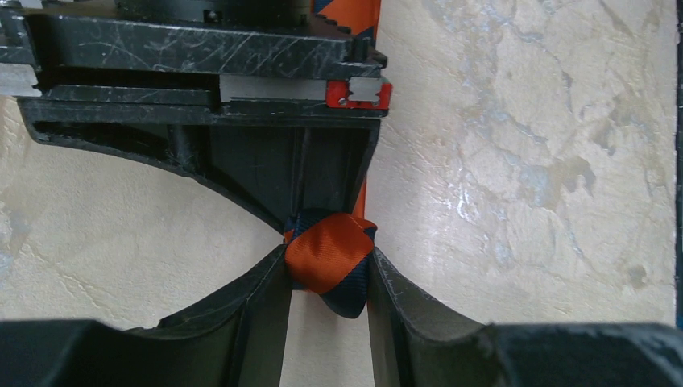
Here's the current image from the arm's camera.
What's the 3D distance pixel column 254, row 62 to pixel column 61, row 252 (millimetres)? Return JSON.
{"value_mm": 157}
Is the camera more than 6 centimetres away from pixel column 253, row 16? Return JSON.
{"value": true}
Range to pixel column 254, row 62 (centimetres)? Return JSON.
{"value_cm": 8.7}
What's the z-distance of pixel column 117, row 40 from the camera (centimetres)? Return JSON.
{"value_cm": 7.8}
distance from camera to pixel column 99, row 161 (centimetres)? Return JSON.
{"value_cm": 17.8}
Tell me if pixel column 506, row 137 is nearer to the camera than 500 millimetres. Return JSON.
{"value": true}
